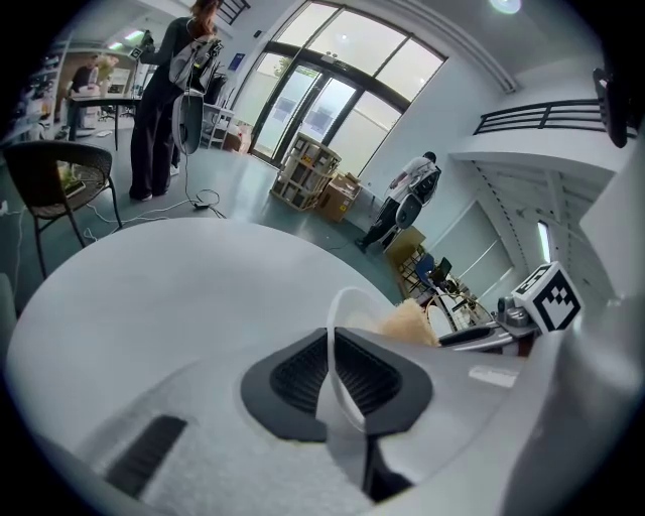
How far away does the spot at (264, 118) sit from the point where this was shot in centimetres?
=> approximately 254.0 centimeters
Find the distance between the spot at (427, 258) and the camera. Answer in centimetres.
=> approximately 265.5 centimeters
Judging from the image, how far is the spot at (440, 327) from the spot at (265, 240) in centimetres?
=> approximately 110.9 centimeters
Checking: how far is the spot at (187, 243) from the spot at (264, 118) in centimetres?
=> approximately 401.1 centimeters
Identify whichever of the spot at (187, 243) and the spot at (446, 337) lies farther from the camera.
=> the spot at (446, 337)
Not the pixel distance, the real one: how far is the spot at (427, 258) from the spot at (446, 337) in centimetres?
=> approximately 306.7 centimeters
